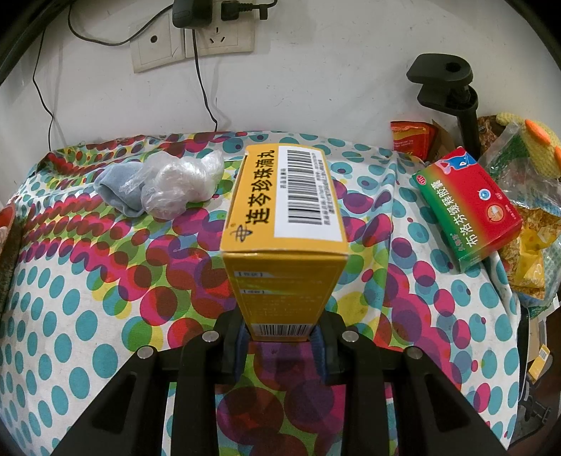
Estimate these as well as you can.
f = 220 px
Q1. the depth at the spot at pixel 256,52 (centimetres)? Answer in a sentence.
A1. The spot at pixel 256,52 has a depth from the camera of 19.8 centimetres.

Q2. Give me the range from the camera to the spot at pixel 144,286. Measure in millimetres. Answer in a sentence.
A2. The distance between the lens and the spot at pixel 144,286 is 128 millimetres.

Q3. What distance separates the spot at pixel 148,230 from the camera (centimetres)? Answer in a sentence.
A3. Relative to the camera, the spot at pixel 148,230 sits at a depth of 16.2 centimetres.

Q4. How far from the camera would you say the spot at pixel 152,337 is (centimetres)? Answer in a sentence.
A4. In this image, the depth of the spot at pixel 152,337 is roughly 10.5 centimetres.

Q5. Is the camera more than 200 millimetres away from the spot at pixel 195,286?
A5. Nope.

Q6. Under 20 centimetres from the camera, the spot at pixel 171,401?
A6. Yep.

